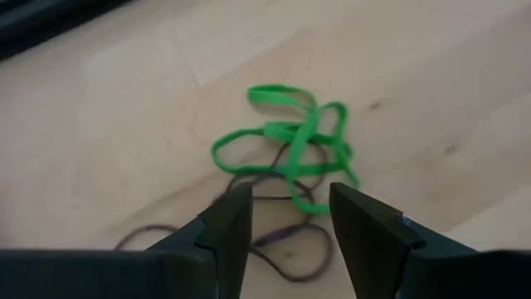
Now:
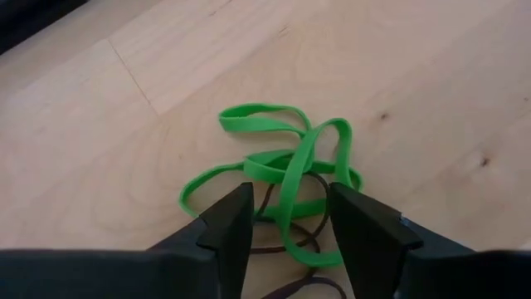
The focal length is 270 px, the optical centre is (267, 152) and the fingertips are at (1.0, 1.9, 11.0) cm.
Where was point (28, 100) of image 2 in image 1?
[99, 62]
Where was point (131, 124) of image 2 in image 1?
[177, 91]
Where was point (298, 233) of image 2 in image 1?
[299, 188]
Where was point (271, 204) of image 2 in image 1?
[282, 162]
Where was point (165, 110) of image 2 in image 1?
[205, 82]
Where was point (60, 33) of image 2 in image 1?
[127, 15]
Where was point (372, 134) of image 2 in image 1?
[365, 117]
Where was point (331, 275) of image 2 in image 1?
[323, 222]
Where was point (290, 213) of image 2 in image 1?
[295, 172]
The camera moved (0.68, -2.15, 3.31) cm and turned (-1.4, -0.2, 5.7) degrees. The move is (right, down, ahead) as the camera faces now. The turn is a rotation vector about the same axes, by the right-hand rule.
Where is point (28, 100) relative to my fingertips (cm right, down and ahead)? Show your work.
Same point in image 1: (99, 62)
Lens distortion: small
Corrected for the turn = (99, 62) rotated by (1.4, 0.2, -5.7) degrees = (91, 72)
Disparity in x = 91 − 28 = 63 px
Pixels from centre = 91 − 267 = -176 px
Depth = (focal length × move right − pixels from centre × move ahead) / disparity = (270 × 0.68 − (-176) × 3.31) / 63 = (183.6 − (-582.56)) / 63 = 766.16 / 63 = 12.2 cm
Right of the camera ≈ -11.0 cm
Down from the camera ≈ -2.4 cm
Offset = (right, down, depth) − fingertips = (-11.0, -2.4, 12.2) − (1.0, 1.9, 11.0) = (-12.0, -4.3, 1.2) cm
Between the fingers? no
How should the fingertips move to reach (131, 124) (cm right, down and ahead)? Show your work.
Same point in image 1: (177, 91)
Lens distortion: small
Corrected for the turn = (177, 91) rotated by (1.4, 0.2, -5.7) degrees = (172, 93)
Disparity in x = 172 − 131 = 41 px
Pixels from centre = 172 − 267 = -95 px
Depth = (focal length × move right − pixels from centre × move ahead) / disparity = (270 × 0.68 − (-95) × 3.31) / 41 = (183.6 − (-314.45)) / 41 = 498.05 / 41 = 12.1 cm
Right of the camera = (x − centre x) × depth / focal length = (131 − 267) × 12.1 / 270 = -6.1 cm
Down from the camera = (y − centre y) × depth / focal length = (124 − 152) × 12.1 / 270 = -1.3 cm
Offset = (right, down, depth) − fingertips = (-6.1, -1.3, 12.1) − (1.0, 1.9, 11.0) = (-7.1, -3.2, 1.1) cm
Between the fingers? no
